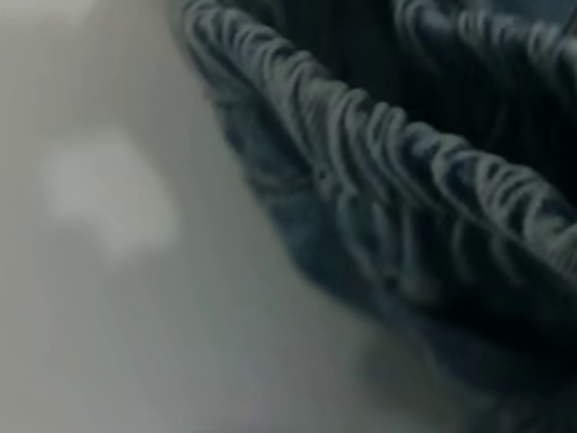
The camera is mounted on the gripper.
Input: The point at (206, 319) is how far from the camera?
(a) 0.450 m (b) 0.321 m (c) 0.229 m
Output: c
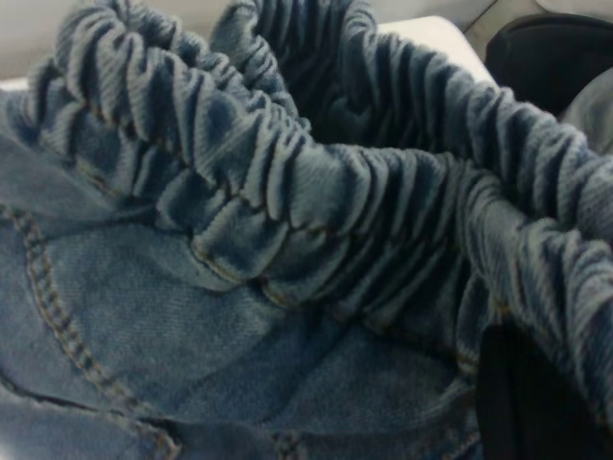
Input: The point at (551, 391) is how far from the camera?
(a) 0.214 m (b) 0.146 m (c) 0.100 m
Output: c
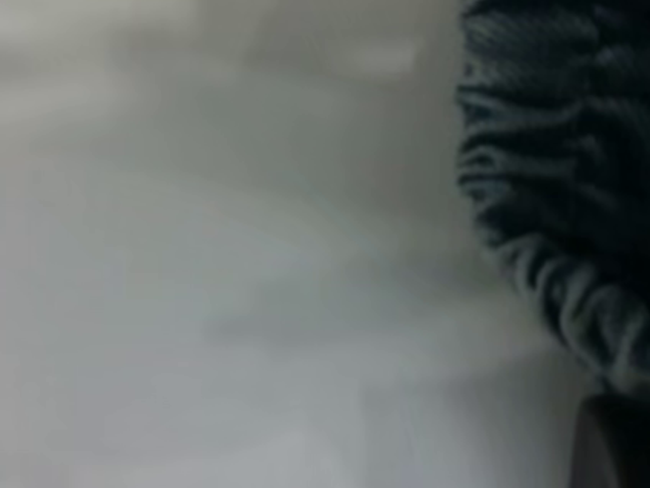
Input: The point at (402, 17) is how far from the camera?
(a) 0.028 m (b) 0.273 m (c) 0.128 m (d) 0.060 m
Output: c
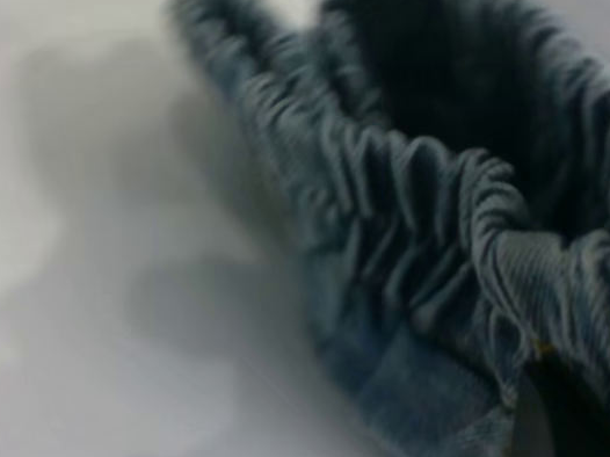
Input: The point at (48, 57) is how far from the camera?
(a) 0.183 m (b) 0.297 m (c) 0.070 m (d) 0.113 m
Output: a
